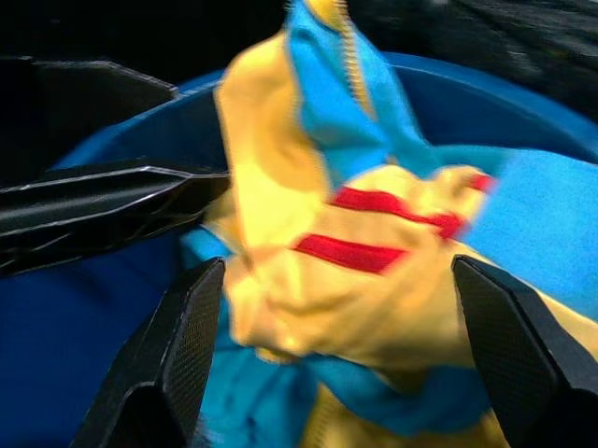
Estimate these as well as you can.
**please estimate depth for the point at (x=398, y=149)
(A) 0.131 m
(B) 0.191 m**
(B)

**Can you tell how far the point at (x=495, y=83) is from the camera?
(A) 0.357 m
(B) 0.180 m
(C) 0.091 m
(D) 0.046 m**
(B)

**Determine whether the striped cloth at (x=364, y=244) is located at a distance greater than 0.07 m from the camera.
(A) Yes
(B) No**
(A)

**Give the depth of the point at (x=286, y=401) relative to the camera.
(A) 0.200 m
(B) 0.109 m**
(A)

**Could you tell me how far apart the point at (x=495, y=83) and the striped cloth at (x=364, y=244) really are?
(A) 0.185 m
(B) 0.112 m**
(B)

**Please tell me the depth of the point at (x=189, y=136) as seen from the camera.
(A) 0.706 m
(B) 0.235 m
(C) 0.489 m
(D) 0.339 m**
(B)

